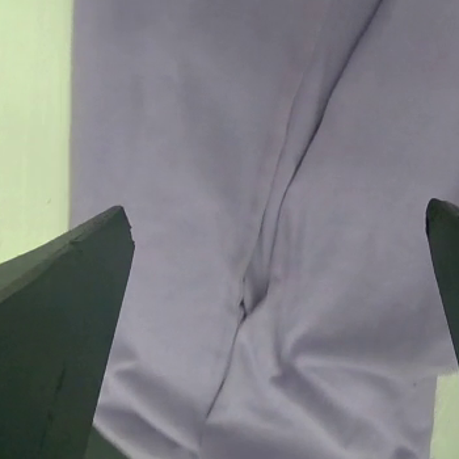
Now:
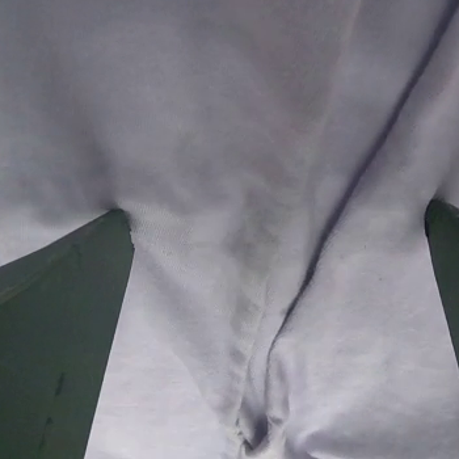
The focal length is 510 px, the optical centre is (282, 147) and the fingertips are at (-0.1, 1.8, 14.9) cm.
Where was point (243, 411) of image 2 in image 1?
[249, 271]
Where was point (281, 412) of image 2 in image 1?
[280, 270]
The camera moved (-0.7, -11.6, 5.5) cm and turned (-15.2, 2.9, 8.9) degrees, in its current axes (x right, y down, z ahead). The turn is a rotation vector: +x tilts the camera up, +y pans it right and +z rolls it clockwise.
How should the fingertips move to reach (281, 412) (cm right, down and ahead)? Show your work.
Same point in image 1: (280, 270)
Lens distortion: small
Corrected for the turn = (280, 270) rotated by (15.2, -2.9, -8.9) degrees = (263, 134)
Parallax in y = 134 - 412 = -278 px
Pixels from centre = 134 - 147 = -13 px
Depth = (focal length · move down - pixels from centre · move ahead) / parallax = (510 · (-11.6) - (-13) · 5.5) / (-278) = (-5916 - (-71.5)) / (-278) = -5844.5 / (-278) = 21.0 cm
Right of the camera ≈ 0.0 cm
Down from the camera ≈ 11.1 cm
Offset = (right, down, depth) - fingertips = (0.0, 11.1, 21.0) - (-0.1, 1.8, 14.9) = (0.1, 9.3, 6.1) cm
Between the fingers? no
